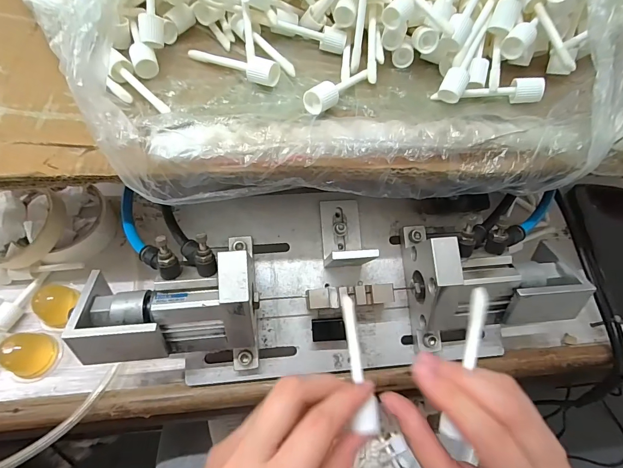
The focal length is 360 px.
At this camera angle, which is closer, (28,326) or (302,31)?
(302,31)

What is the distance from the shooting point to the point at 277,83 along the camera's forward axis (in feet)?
0.92

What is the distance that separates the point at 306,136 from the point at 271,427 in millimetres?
171

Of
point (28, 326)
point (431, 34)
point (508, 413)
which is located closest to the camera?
point (508, 413)

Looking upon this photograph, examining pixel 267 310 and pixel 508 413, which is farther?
pixel 267 310

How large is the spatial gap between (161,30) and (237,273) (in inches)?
8.13

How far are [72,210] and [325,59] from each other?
1.001ft

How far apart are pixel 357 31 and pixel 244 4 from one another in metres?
0.09

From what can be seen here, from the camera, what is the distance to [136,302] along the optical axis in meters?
0.26

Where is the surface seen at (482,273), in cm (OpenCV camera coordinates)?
(13.0, 3.0, 27.1)

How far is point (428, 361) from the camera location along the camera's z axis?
200mm

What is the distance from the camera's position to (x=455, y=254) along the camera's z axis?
0.26 m

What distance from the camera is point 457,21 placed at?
27.8 centimetres

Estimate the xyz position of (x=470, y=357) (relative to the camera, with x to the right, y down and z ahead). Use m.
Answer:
(0.090, 0.070, 0.202)

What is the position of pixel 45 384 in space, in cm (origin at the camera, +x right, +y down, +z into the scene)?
(-22.7, 12.8, 30.4)

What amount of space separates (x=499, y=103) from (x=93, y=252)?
404mm

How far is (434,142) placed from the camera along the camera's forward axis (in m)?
0.24

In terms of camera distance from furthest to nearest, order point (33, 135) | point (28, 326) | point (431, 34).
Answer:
1. point (28, 326)
2. point (431, 34)
3. point (33, 135)

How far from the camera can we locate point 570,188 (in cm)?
43.4

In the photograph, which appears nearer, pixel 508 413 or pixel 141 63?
pixel 508 413

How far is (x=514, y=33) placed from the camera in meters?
0.27

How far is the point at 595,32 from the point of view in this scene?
0.23m

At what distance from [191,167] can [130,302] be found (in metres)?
0.11
